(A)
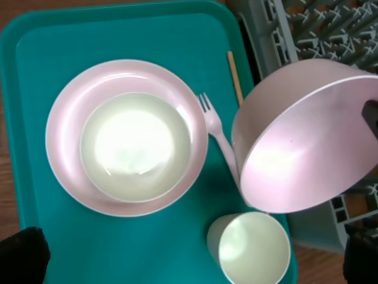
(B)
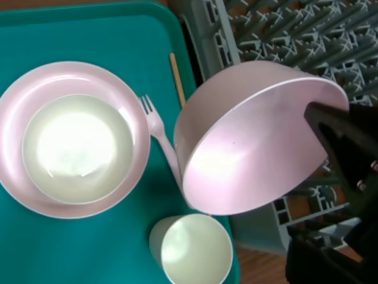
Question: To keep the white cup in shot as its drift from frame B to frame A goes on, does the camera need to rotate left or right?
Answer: Right.

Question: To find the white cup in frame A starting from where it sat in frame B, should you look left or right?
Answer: Right.

